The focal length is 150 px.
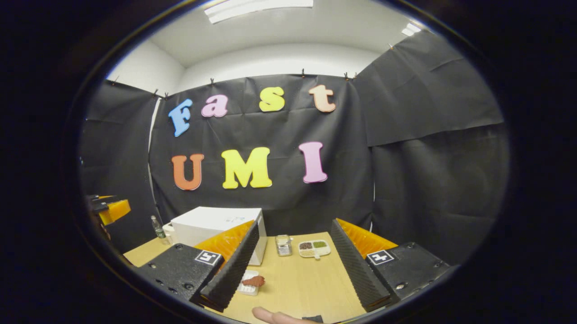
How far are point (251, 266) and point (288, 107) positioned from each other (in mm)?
1152

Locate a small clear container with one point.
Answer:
(284, 245)

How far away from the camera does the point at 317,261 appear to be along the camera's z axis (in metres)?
0.533

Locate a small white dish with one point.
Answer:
[248,287]

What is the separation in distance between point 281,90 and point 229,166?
767 millimetres

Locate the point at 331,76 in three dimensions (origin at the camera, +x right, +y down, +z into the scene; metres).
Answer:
(0.360, -0.900, 1.024)

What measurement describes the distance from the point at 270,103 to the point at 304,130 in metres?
0.353

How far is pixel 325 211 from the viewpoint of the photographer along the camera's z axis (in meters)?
0.954

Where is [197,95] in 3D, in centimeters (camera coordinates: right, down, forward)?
(-83.0, -70.7, 95.3)

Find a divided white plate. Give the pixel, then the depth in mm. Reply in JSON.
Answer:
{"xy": [314, 247], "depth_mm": 645}

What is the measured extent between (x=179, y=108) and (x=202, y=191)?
88.5 cm

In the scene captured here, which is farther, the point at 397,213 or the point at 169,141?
the point at 169,141

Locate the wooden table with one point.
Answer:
(292, 279)

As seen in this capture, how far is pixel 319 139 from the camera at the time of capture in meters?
0.978

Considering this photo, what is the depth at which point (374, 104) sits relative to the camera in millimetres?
831

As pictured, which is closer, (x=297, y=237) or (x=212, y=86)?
(x=297, y=237)

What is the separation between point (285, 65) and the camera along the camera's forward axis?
111.3cm

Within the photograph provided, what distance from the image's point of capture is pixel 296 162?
972 millimetres

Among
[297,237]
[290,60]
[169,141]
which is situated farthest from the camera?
[290,60]

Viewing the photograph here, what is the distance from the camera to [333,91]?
1.008 meters

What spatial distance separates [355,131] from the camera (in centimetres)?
98.2
